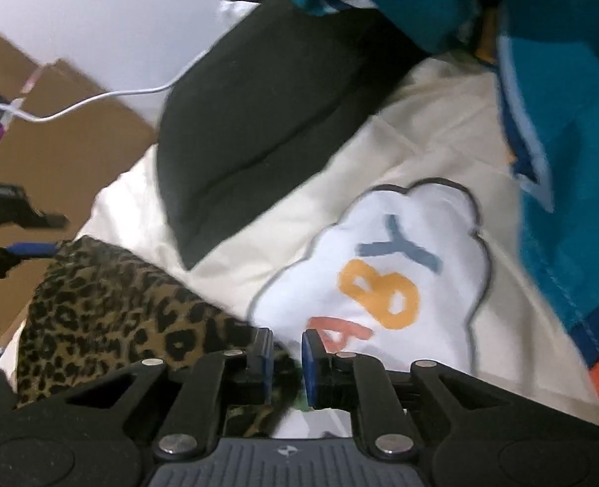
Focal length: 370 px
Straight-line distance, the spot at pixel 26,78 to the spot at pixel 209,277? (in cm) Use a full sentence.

The distance of the spot at pixel 26,78 from the spot at pixel 209,277 is about 77.1 cm.

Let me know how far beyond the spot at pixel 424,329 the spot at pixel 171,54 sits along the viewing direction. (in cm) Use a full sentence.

The distance from the camera to the spot at pixel 171,54 minus the distance to the spot at pixel 424,329 comes out to 28.7 cm.

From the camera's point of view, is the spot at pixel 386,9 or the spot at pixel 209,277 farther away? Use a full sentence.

Depth comparison of the spot at pixel 209,277 and the spot at pixel 386,9: the farther is the spot at pixel 209,277.

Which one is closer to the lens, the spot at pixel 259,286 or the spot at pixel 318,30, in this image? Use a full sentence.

Of the spot at pixel 259,286 and the spot at pixel 318,30, nearest the camera position is the spot at pixel 259,286.

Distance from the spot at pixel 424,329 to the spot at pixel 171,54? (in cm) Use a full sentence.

The real-world distance between the spot at pixel 171,54 and the spot at pixel 424,329 is approximately 49.7 cm.

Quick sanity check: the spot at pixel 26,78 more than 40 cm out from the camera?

yes

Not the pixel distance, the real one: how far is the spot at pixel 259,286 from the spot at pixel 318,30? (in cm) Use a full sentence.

The 3D distance between the spot at pixel 259,286 and the spot at pixel 318,30 comes to 24.3 cm.

